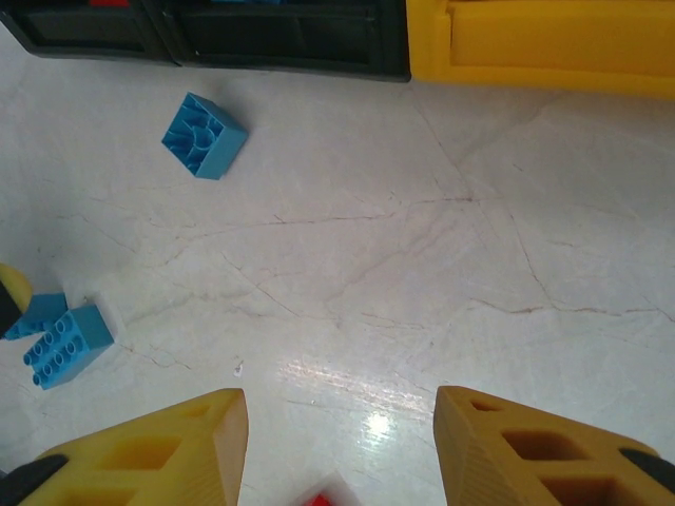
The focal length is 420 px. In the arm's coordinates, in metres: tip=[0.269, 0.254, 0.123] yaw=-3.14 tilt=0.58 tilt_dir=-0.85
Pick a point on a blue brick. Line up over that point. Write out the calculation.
Blue brick: pixel (47, 308)
Spot straight below the gripper: (431, 320)
Gap right in the picture ≈ -0.268 m
Gap up in the picture ≈ -0.008 m, after correcting for the viewing angle (in raw pixels, the point is above the landing spot)
Picture right, in the arm's axes = (cos(yaw), sin(yaw)) = (cos(-3.14), sin(-3.14)) = (-1.000, -0.002)
Picture up, in the arm's axes = (-sin(yaw), cos(yaw)) = (0.002, -1.000)
Move = gap right · picture right + gap up · picture up = -0.268 · (-1.000, -0.002) + (-0.008) · (0.002, -1.000) = (0.268, 0.009) m
New position = tip + move = (0.269, 0.254) + (0.268, 0.009) = (0.537, 0.263) m
Length of the move = √(0.268² + 0.009²) = 0.268 m
Lined up before the move (within 0.02 m)? 0.268 ≥ 0.02, so no
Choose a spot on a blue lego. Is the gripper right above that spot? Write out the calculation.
Blue lego: pixel (205, 137)
Spot straight below the gripper: (431, 320)
Gap right in the picture ≈ -0.120 m
Gap up in the picture ≈ 0.096 m
Picture right, in the arm's axes = (cos(yaw), sin(yaw)) = (cos(-3.14), sin(-3.14)) = (-1.000, -0.002)
Picture up, in the arm's axes = (-sin(yaw), cos(yaw)) = (0.002, -1.000)
Move = gap right · picture right + gap up · picture up = -0.120 · (-1.000, -0.002) + 0.096 · (0.002, -1.000) = (0.120, -0.096) m
New position = tip + move = (0.269, 0.254) + (0.120, -0.096) = (0.389, 0.158) m
Length of the move = √(0.120² + (-0.096)²) = 0.154 m
Lined up (within 0.02 m)? 0.154 ≥ 0.02, so no
